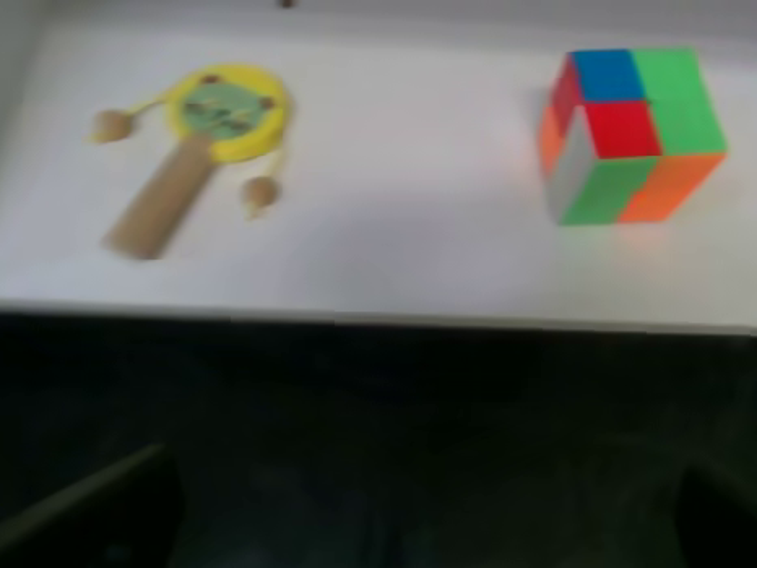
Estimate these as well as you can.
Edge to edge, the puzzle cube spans 2.9 inches.
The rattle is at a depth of 9.3 inches.
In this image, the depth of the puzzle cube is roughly 7.6 inches.
